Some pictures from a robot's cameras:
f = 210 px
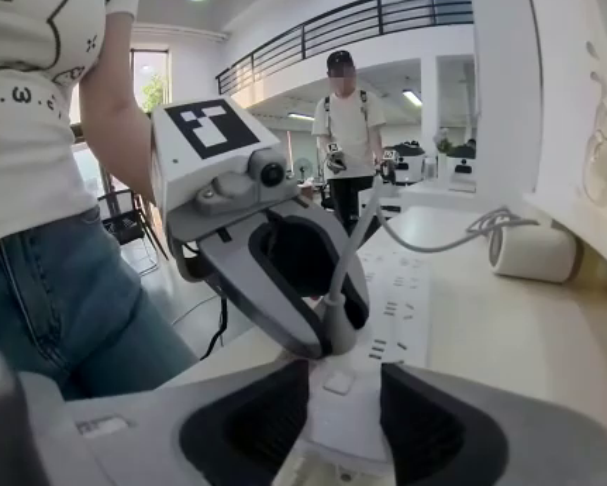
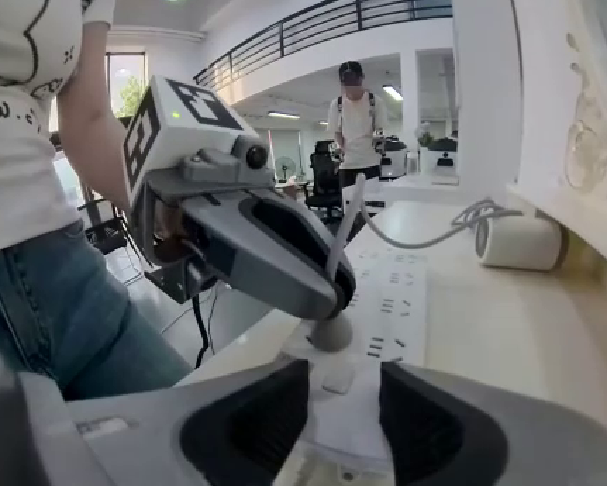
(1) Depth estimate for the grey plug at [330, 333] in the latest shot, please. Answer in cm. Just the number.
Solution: 13.6
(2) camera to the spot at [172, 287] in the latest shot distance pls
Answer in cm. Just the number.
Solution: 16.8
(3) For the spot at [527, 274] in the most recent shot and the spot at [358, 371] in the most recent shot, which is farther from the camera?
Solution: spot at [527, 274] in the most recent shot
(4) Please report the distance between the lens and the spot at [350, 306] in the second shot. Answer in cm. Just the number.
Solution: 16.7
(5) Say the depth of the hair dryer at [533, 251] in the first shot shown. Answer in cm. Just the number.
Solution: 16.1
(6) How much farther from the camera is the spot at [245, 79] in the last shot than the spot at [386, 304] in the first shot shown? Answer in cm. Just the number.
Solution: 349.1
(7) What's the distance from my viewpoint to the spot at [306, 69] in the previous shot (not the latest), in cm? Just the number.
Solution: 320.0
